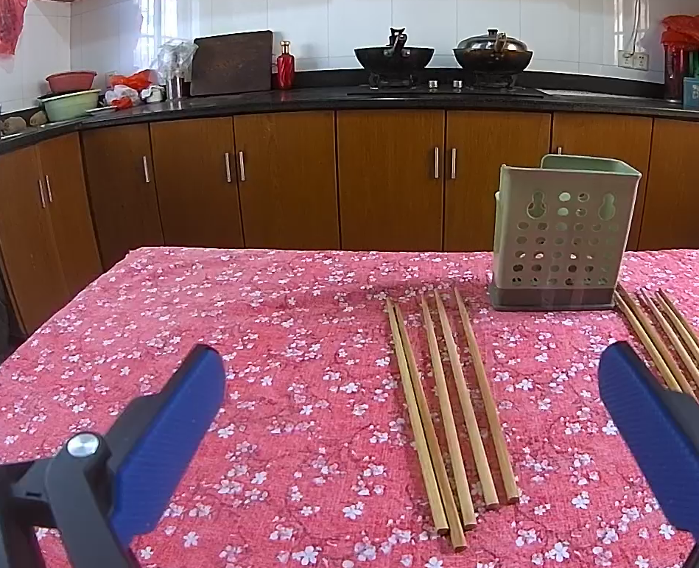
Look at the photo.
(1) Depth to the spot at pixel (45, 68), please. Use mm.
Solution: ~1853 mm
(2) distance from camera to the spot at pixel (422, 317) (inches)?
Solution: ~16.4 in
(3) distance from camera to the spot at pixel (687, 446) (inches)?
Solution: ~2.5 in
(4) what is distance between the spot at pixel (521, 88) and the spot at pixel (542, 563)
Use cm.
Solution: ~179.0 cm
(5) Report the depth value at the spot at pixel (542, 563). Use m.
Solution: ~0.183 m
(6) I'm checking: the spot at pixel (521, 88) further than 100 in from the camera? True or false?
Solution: False
